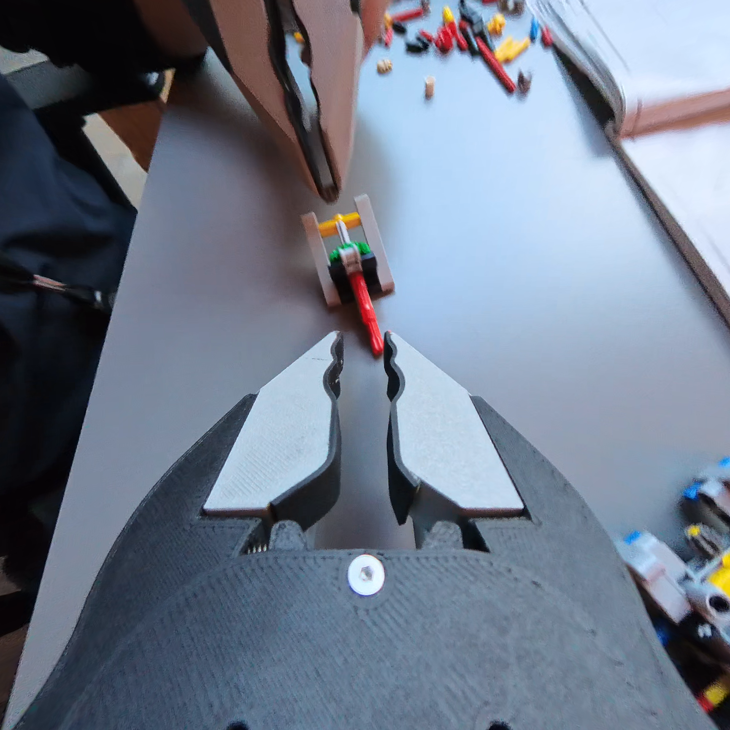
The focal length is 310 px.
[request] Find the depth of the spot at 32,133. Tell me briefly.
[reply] 22.2 centimeters, roughly.
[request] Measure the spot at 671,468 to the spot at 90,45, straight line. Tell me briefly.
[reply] Straight line: 49.8 centimeters.
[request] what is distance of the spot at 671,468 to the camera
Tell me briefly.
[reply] Its depth is about 13.0 centimeters.
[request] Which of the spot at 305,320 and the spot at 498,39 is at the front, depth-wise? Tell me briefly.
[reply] The closer one is the spot at 305,320.
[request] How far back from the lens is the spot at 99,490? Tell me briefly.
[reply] It's roughly 16.4 centimeters from the lens.
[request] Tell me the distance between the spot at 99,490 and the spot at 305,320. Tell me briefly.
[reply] 14.4 centimeters
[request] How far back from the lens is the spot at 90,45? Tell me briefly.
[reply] The spot at 90,45 sits about 26.0 centimeters away.
